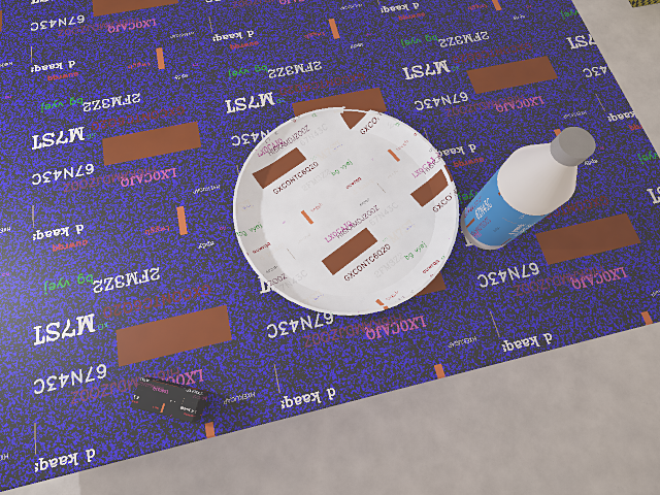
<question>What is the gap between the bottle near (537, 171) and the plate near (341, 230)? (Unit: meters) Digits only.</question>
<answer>0.008</answer>
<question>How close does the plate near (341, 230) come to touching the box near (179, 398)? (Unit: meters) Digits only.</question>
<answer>0.128</answer>
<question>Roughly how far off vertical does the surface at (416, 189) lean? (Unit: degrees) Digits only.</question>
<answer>90</answer>
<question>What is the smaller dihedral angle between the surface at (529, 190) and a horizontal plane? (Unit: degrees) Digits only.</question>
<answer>61</answer>
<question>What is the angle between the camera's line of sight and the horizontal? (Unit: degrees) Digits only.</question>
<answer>72</answer>
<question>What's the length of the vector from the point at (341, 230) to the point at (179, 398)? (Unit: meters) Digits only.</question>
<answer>0.258</answer>
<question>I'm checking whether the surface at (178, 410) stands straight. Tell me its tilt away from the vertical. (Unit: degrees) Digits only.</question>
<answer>90</answer>
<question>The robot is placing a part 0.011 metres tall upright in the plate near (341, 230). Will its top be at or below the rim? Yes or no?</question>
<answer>Yes</answer>
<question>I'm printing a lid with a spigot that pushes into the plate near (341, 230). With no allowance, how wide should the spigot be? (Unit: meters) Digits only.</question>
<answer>0.270</answer>
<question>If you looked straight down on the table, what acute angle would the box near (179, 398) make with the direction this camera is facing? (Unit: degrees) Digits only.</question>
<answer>81</answer>
